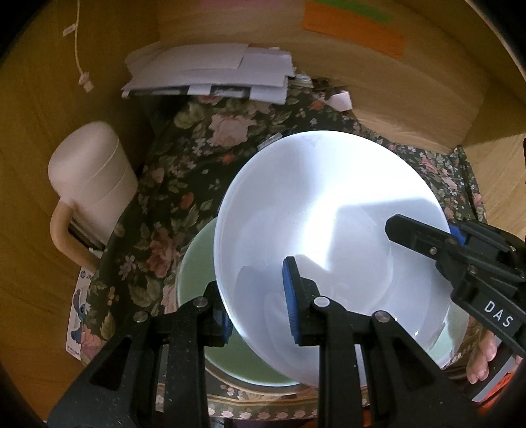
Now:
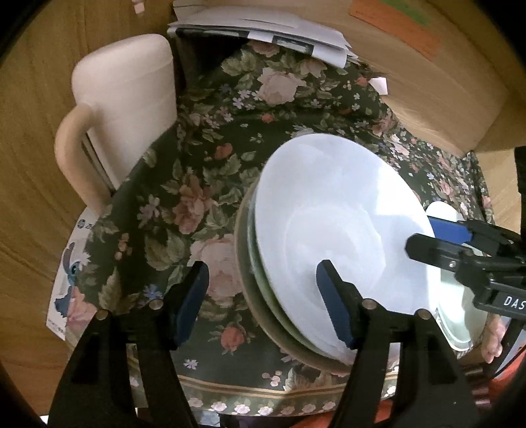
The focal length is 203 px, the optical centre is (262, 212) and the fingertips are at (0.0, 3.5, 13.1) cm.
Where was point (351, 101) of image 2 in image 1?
[308, 127]
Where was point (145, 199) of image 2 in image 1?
[122, 260]
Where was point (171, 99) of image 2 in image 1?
[128, 176]
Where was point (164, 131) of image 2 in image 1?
[127, 205]
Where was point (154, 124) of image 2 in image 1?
[119, 201]
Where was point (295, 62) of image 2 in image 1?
[241, 103]
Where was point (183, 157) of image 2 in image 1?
[148, 220]
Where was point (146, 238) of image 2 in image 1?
[129, 286]
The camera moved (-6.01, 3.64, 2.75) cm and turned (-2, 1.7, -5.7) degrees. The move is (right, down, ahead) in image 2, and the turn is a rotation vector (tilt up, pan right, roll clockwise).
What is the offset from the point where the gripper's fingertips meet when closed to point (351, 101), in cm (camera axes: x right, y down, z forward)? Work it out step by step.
Same point in image 1: (308, 127)
Lens distortion: too large to triangulate
Estimated depth: about 24.8 cm
Right of the camera: about 13.2 cm
Down from the camera: about -16.5 cm
From the fingertips = (right, down, depth) - fingertips = (13.2, -16.5, 24.8) - (0.0, 3.5, 13.1) = (13.2, -20.0, 11.7) cm
Between the fingers? no
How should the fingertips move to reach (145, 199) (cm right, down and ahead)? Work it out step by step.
Same point in image 1: (122, 260)
Lens distortion: too large to triangulate
Estimated depth: about 12.9 cm
Right of the camera: about -8.5 cm
Down from the camera: about -0.9 cm
From the fingertips = (right, down, depth) - fingertips = (-8.5, -0.9, 12.9) - (0.0, 3.5, 13.1) = (-8.5, -4.4, -0.2) cm
Between the fingers? no
